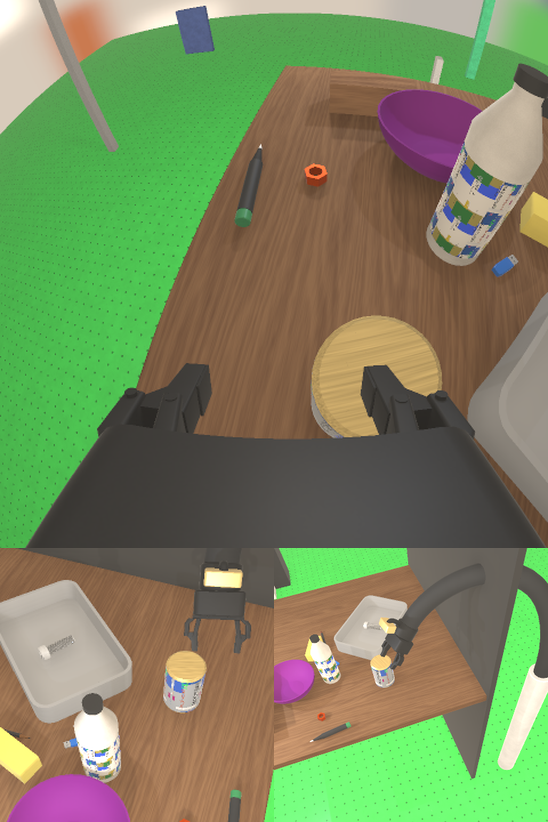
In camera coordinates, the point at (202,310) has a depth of 30.5 centimeters.
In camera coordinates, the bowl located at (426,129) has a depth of 40.6 centimeters.
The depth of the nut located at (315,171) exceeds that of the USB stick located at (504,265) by 9.7 centimeters.
